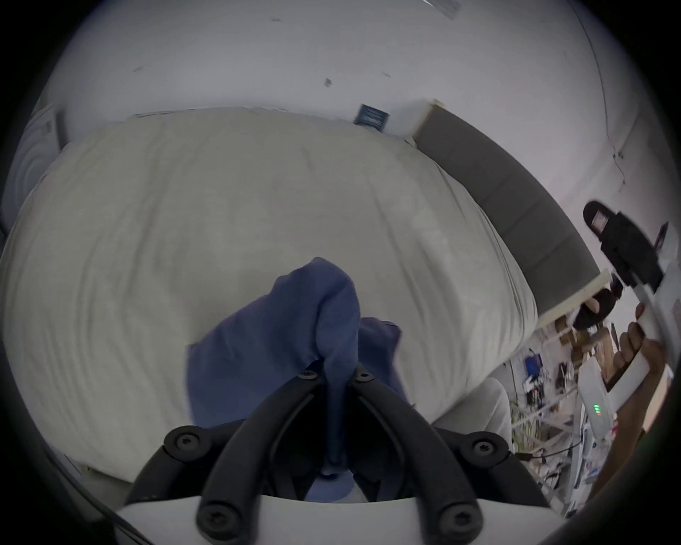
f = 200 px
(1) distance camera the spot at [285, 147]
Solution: 46 cm
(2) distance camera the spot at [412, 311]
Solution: 32 cm
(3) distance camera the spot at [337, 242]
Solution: 34 cm
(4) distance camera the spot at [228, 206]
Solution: 30 cm
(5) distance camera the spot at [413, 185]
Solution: 58 cm
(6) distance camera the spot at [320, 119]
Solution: 74 cm
